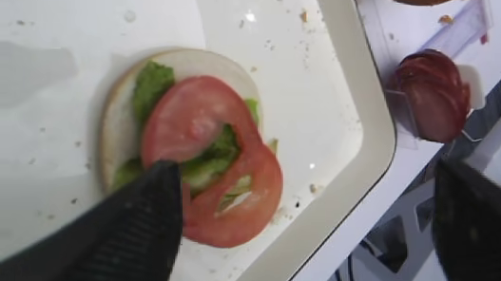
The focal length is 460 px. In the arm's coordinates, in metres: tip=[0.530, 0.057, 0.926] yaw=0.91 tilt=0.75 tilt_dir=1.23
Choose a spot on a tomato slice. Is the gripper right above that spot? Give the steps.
Tomato slice: at (249, 173)
Spot straight below the gripper: (118, 114)
Error right in the picture: about 0.055 m
Error up in the picture: about -0.036 m
Picture right, in the arm's axes = (cos(yaw), sin(yaw)) = (cos(0.91), sin(0.91)) = (0.614, 0.790)
Picture up, in the arm's axes = (-sin(yaw), cos(yaw)) = (-0.790, 0.614)
Move = error right * picture right + error up * picture up = 0.055 * (0.614, 0.790) + (-0.036) * (-0.790, 0.614) = (0.062, 0.021) m
New position = tip + move = (0.530, 0.057) + (0.062, 0.021) = (0.592, 0.078) m
Distance to move = sqrt(0.062^2 + 0.021^2) = 0.065 m
Lined up (within 0.02 m)? 0.065 >= 0.02, so no
